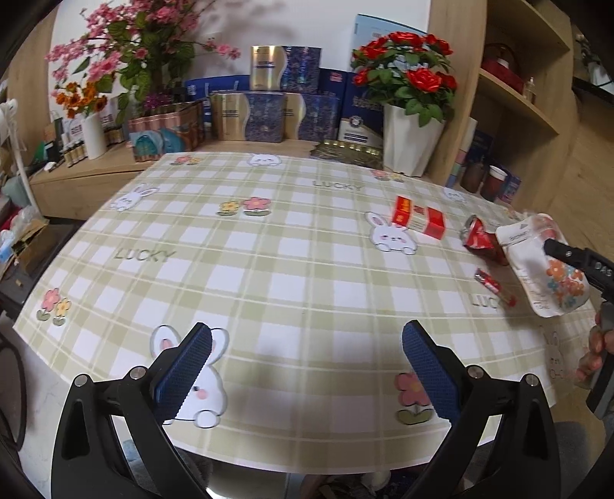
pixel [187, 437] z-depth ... 12.2 cm
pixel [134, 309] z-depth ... 19.5 cm
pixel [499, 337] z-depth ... 20.8 cm
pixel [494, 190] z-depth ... 57.4 cm
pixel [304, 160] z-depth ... 50.7 cm
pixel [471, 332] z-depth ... 21.3 cm
